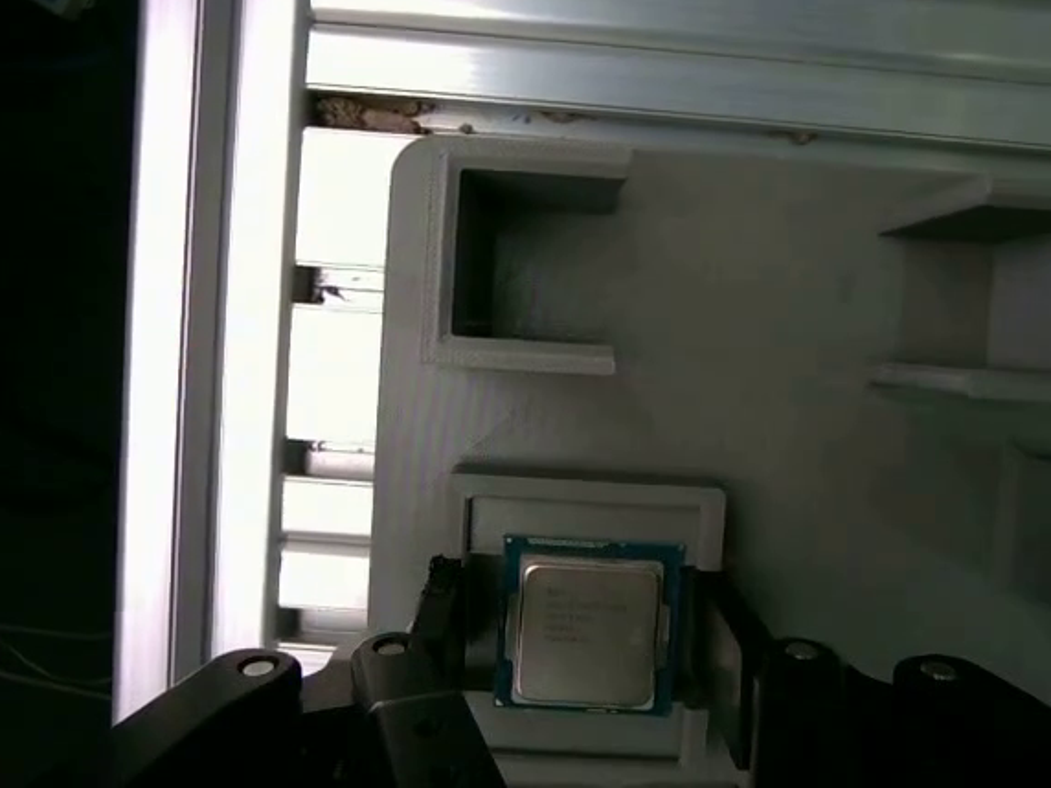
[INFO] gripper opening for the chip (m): 0.04
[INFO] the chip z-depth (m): 0.15
